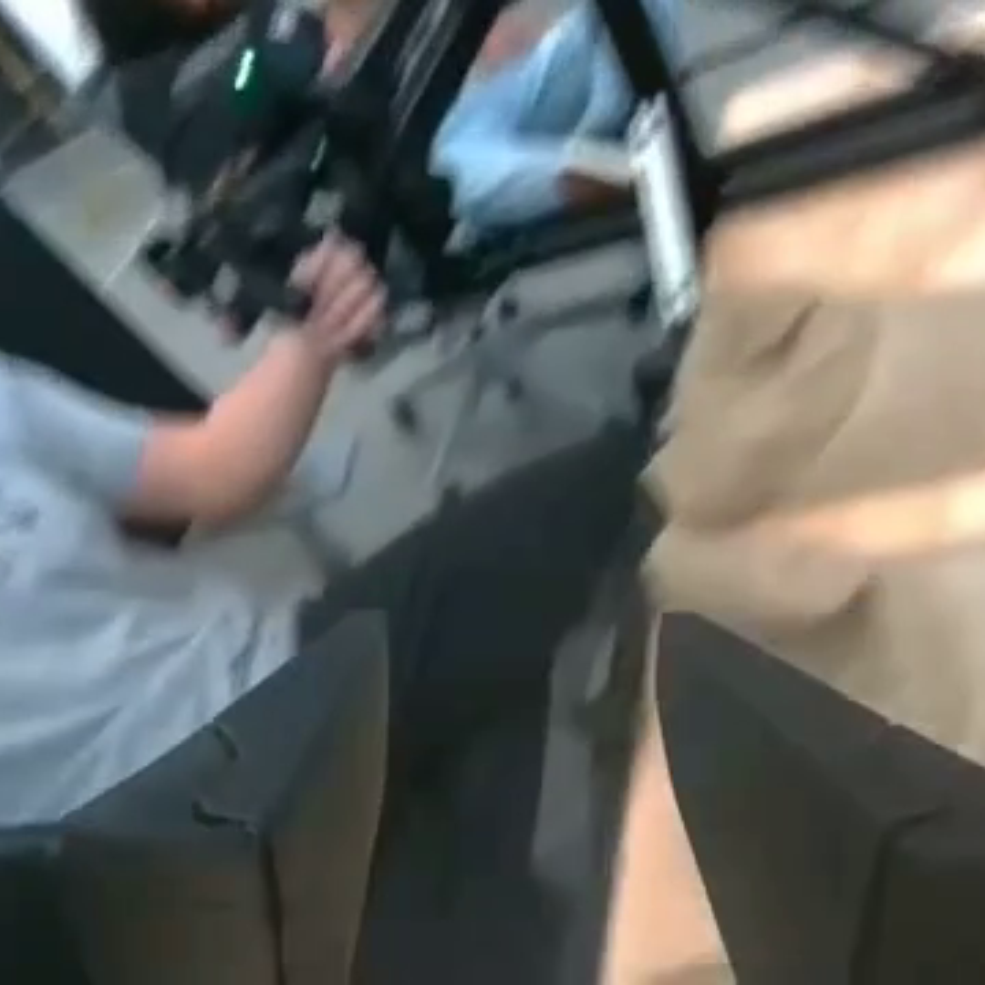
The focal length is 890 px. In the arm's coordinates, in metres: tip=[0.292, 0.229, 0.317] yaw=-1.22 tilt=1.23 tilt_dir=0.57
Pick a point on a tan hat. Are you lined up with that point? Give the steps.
Tan hat: pixel (846, 395)
Spot straight below the gripper: below the picture
Offset right in the picture ≈ 0.069 m
Offset up in the picture ≈ 0.316 m
Picture right, in the arm's axes = (cos(yaw), sin(yaw)) = (cos(-1.22), sin(-1.22)) = (0.344, -0.939)
Picture up, in the arm's axes = (-sin(yaw), cos(yaw)) = (0.939, 0.344)
Move = offset right × picture right + offset up × picture up = 0.069 × (0.344, -0.939) + 0.316 × (0.939, 0.344) = (0.320, 0.044) m
New position = tip + move = (0.292, 0.229) + (0.320, 0.044) = (0.612, 0.273) m
Distance to move = √(0.320² + 0.044²) = 0.323 m
Lined up (within 0.02 m)? 0.323 ≥ 0.02, so no
